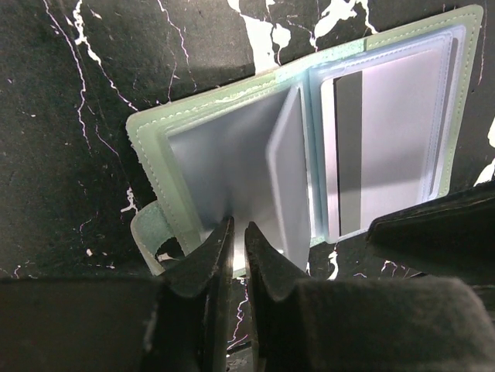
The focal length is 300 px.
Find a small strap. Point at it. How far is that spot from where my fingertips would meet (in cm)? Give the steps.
Where the fingertips would meet: pixel (238, 226), depth ≈ 14.9 cm
Small strap: pixel (148, 233), depth ≈ 13.2 cm
Ahead = object depth - fingertip depth = 13.2 - 14.9 = -1.7 cm
Right of the fingertips ≈ -3.9 cm
Down from the fingertips ≈ 0.1 cm
Total distance = √(ahead² + right² + down²) = √((-1.7)² + (-3.9)² + 0.1²) = 4.3 cm
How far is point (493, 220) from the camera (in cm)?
9.7
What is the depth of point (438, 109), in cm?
14.5
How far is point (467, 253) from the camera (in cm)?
10.6
